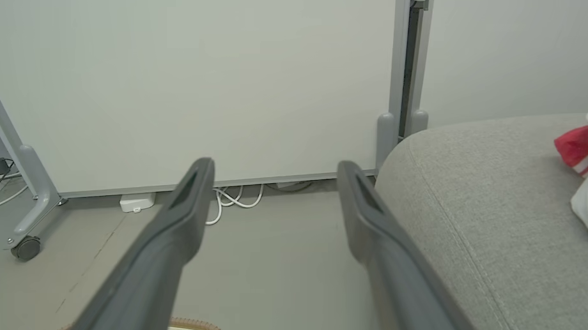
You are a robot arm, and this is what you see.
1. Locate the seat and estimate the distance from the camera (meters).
(485,232), 0.289 m
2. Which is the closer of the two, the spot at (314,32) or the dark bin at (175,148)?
No dark bin in this image
